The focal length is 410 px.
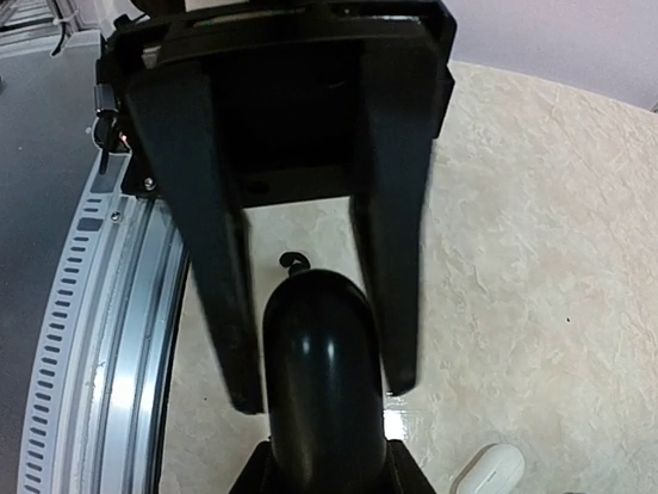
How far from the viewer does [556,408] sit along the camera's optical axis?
0.310 meters

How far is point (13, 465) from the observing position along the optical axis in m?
0.252

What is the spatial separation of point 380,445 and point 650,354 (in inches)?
17.03

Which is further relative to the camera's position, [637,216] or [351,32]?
[637,216]

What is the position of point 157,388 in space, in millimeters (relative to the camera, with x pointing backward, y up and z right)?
(-300, -116, -140)

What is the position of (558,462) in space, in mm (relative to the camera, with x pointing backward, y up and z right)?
(-288, -191, 205)

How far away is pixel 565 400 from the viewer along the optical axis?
12.32 inches

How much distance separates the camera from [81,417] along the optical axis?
0.920ft

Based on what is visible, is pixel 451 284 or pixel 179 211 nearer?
pixel 179 211

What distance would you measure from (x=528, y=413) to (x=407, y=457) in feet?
0.963

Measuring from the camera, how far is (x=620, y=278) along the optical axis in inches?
14.55

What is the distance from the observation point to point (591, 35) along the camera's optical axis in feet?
1.526

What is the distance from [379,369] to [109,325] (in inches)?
12.40

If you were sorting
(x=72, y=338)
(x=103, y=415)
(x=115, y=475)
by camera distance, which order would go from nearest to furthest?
1. (x=115, y=475)
2. (x=103, y=415)
3. (x=72, y=338)

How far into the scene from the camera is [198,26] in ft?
0.308

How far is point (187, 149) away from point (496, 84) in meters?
0.509

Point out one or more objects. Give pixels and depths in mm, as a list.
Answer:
- closed white case (489, 480): 264 mm
- glossy black charging case (318, 376): 72 mm

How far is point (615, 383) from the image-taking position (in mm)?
320
